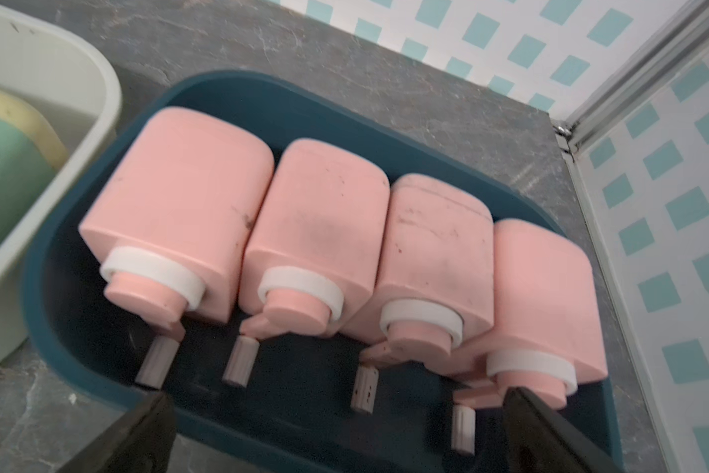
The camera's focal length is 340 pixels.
| Vertical end effector aim correction toward the white tub located at <28, 48> (wrist cam) | up |
| the white tub located at <28, 48> depth estimate (m) | 0.17 |
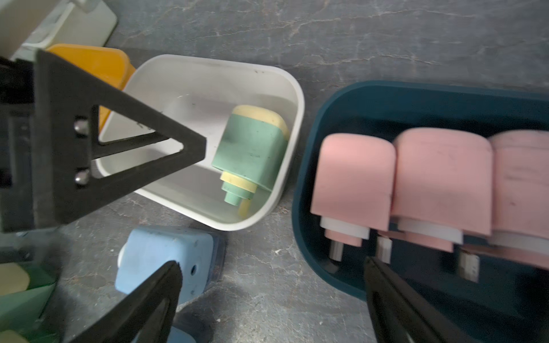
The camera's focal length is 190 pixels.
| Vertical end effector aim correction toward the teal bin located at <498, 309> (wrist cam) | down |
| the teal bin located at <498, 309> depth estimate (m) | 0.16 |
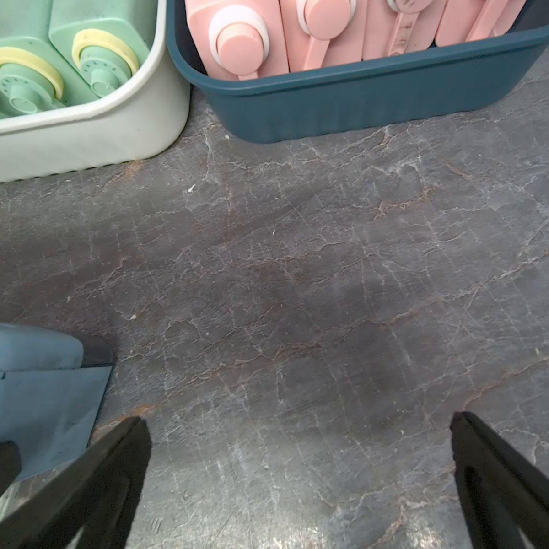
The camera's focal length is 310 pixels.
| Vertical end effector aim correction toward the dark teal tub located at <438, 81> (wrist cam) | up |
| the white bin located at <121, 128> depth estimate (m) | 0.20 |
